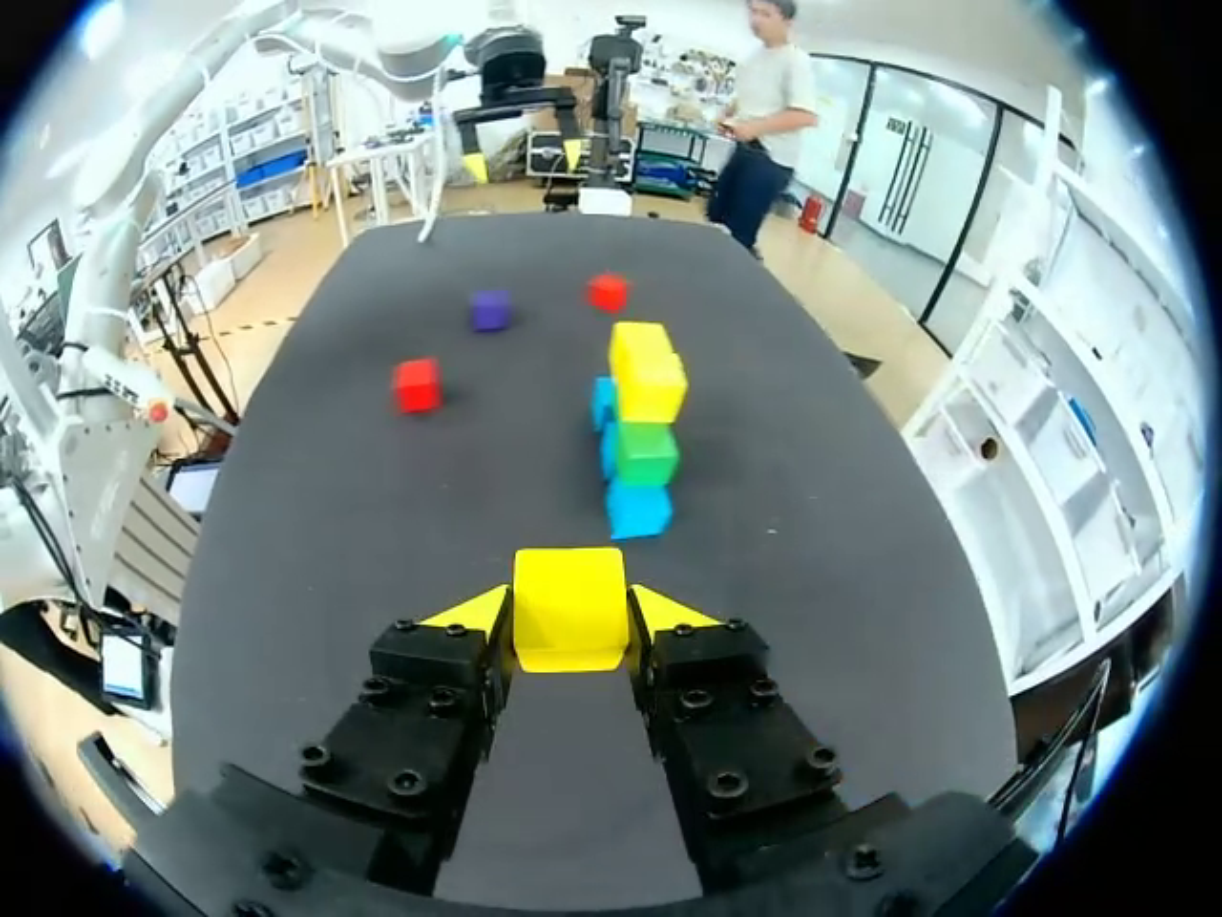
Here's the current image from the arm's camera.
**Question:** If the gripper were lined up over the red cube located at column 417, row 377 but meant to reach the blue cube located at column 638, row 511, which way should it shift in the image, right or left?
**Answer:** Right

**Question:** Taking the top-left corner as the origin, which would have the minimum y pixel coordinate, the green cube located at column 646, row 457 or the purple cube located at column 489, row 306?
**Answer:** The purple cube

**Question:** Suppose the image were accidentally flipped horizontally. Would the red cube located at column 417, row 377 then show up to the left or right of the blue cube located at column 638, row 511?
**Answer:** Right

